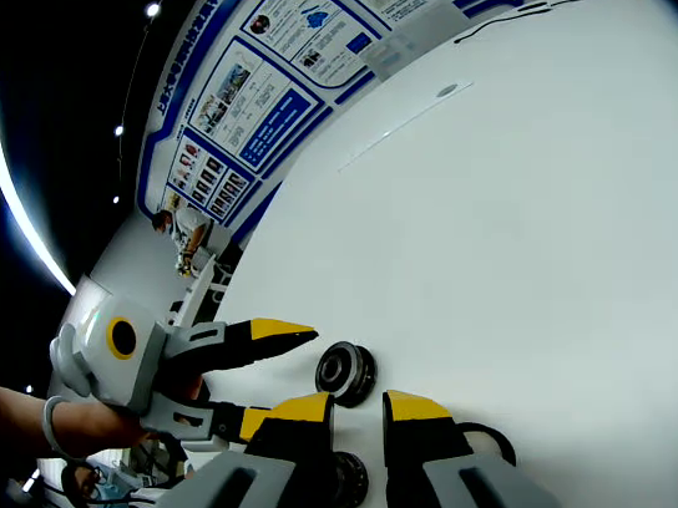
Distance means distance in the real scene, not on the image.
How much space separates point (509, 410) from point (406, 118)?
42.6 cm

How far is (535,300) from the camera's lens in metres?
0.103

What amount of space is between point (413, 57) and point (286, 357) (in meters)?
0.994

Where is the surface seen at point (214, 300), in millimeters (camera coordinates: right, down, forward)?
(-1008, 363, 1947)

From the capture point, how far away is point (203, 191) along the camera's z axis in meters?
3.043

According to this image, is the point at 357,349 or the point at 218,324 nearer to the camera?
the point at 357,349

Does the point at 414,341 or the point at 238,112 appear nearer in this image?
the point at 414,341

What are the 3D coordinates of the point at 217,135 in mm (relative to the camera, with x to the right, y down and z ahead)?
(-1286, -1255, 2365)

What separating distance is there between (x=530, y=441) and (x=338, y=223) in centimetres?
31.1

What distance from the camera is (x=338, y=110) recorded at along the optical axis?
2.027 m

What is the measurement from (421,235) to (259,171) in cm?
279.0

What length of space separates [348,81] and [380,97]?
58.54 inches

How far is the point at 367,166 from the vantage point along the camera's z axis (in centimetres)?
39.4

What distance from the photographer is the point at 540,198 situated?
0.423 feet

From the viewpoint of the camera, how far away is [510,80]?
22.6 cm

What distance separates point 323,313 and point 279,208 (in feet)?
1.760

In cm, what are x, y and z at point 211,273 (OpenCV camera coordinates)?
(-103.5, 14.4, 195.6)

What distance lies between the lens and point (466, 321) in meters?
0.129

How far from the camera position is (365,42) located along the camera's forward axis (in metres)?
1.508

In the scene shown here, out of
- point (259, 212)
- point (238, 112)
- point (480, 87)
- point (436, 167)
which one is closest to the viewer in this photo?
point (436, 167)

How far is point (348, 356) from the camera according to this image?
0.519ft

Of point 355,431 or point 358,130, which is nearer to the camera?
point 355,431

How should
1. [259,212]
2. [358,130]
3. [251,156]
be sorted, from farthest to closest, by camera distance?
[259,212]
[251,156]
[358,130]
